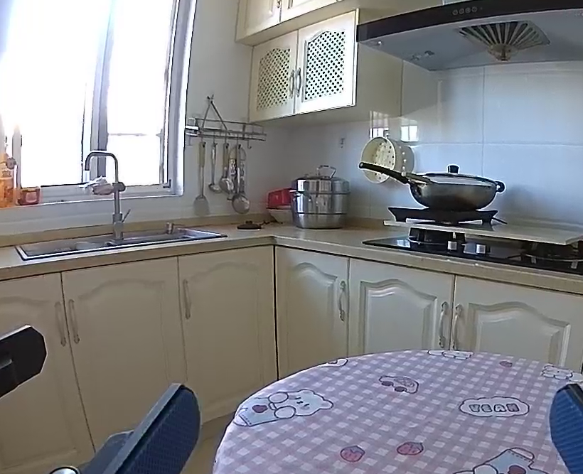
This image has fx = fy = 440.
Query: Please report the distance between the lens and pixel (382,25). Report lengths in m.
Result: 1.40
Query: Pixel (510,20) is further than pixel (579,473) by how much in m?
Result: 1.00
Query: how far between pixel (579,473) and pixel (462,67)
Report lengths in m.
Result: 1.91
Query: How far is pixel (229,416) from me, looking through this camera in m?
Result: 1.69
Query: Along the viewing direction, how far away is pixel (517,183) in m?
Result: 1.53
